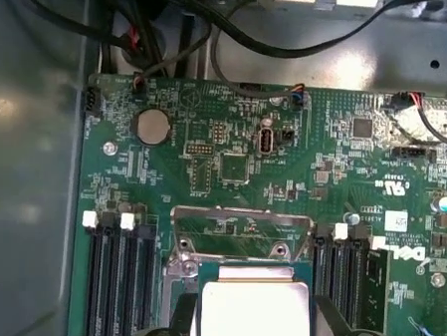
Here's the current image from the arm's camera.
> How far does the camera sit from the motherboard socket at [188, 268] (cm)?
21.9 cm
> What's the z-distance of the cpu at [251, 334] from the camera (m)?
0.139 m
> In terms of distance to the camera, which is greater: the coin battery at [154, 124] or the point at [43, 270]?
the coin battery at [154, 124]
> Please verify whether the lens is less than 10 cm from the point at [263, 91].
no
